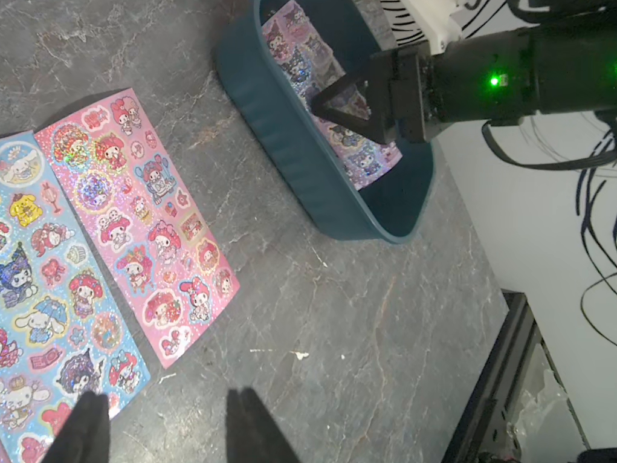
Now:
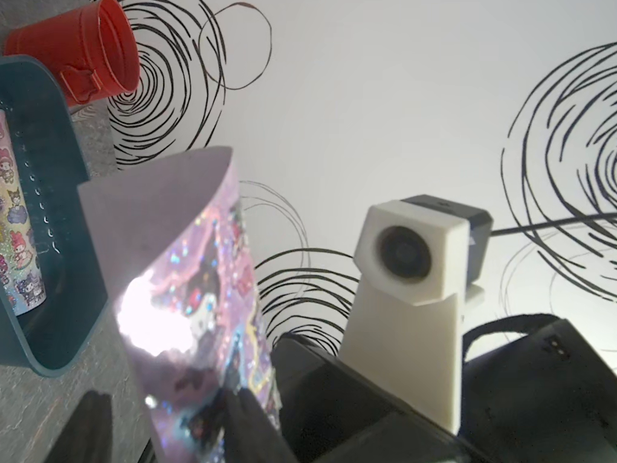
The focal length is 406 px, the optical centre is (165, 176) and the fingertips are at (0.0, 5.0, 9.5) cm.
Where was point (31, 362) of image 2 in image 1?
[379, 230]
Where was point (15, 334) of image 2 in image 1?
[358, 205]
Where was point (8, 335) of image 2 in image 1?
[351, 208]
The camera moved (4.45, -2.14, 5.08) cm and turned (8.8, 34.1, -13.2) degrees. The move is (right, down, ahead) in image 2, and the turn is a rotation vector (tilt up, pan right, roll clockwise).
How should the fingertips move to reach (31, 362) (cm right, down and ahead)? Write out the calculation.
Match in image 1: (379, 230)
Lens distortion: small
With the camera's turn undone = (379, 230) rotated by (-8.8, -34.1, 13.2) degrees = (101, 305)
Shift in x = 101 - 31 = 70 px
Pixels from centre = 101 - 165 = -64 px
Depth = (focal length * move right - pixels from centre * move ahead) / shift = (406 * 4.45 - (-64) * 5.08) / 70 = (1806.7 - (-325.12)) / 70 = 2131.82 / 70 = 30.5 cm
Right of the camera ~ -10.1 cm
Down from the camera ~ 13.1 cm
Offset = (right, down, depth) - fingertips = (-10.1, 13.1, 30.5) - (0.0, 5.0, 9.5) = (-10.1, 8.1, 21.0) cm
Between the fingers? no
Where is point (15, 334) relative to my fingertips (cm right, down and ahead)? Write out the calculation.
Match in image 1: (358, 205)
Lens distortion: small
With the camera's turn undone = (358, 205) rotated by (-8.8, -34.1, 13.2) degrees = (88, 279)
Shift in x = 88 - 15 = 73 px
Pixels from centre = 88 - 165 = -77 px
Depth = (focal length * move right - pixels from centre * move ahead) / shift = (406 * 4.45 - (-77) * 5.08) / 73 = (1806.7 - (-391.16)) / 73 = 2197.86 / 73 = 30.1 cm
Right of the camera ~ -11.1 cm
Down from the camera ~ 11.0 cm
Offset = (right, down, depth) - fingertips = (-11.1, 11.0, 30.1) - (0.0, 5.0, 9.5) = (-11.1, 6.0, 20.6) cm
Between the fingers? no
